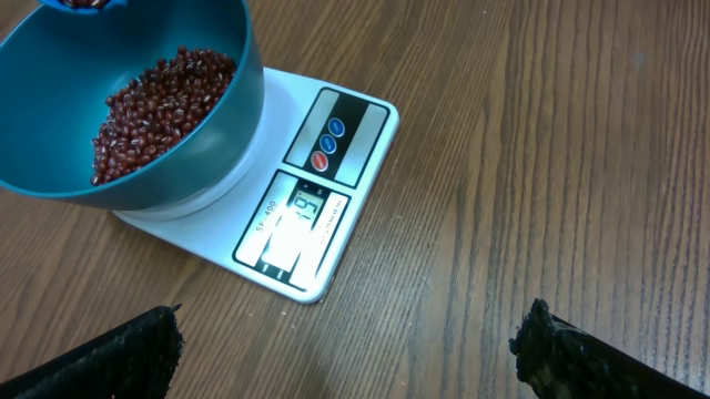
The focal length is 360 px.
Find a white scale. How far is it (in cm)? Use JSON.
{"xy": [267, 223], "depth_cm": 23.6}
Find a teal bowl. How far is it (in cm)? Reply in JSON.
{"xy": [72, 55], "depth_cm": 24.7}
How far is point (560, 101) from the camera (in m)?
0.256
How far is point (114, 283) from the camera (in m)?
0.260
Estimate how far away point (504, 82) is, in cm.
27.0
